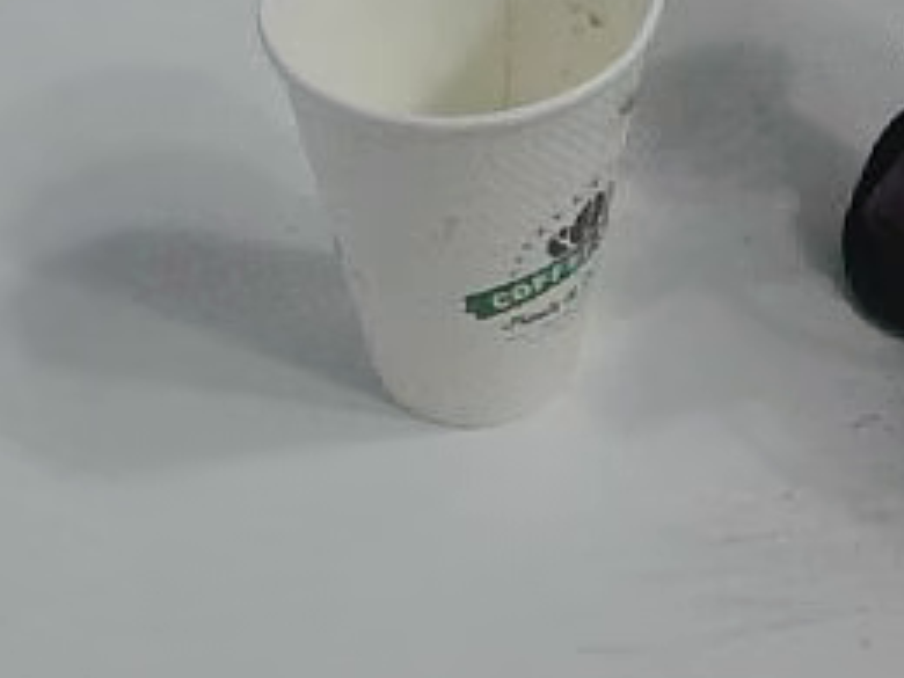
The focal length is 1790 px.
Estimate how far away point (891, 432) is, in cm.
46.5
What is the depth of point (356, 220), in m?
0.42
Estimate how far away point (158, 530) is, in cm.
46.7
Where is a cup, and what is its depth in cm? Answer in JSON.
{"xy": [460, 26], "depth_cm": 46.8}
